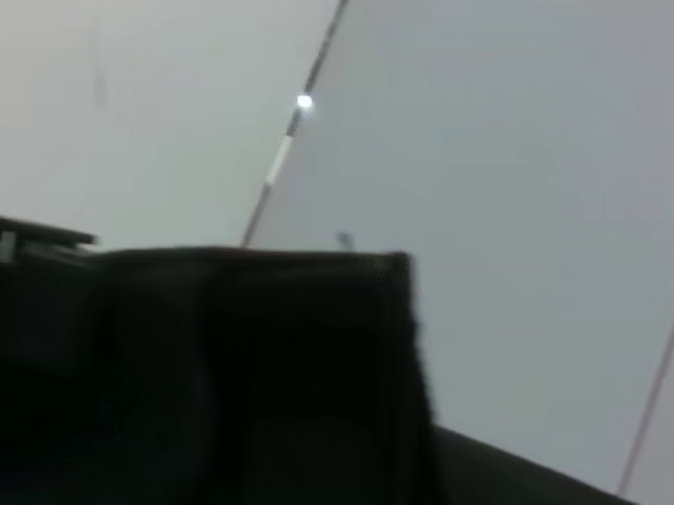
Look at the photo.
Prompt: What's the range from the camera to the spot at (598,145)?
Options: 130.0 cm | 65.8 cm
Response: 65.8 cm

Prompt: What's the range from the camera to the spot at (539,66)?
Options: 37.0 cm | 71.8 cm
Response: 71.8 cm

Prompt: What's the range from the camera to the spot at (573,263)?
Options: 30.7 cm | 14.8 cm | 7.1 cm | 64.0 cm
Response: 64.0 cm

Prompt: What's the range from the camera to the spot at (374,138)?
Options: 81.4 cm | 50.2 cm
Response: 81.4 cm

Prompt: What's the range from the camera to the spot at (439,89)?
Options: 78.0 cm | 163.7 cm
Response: 78.0 cm

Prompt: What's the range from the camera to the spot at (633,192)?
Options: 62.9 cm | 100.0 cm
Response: 62.9 cm

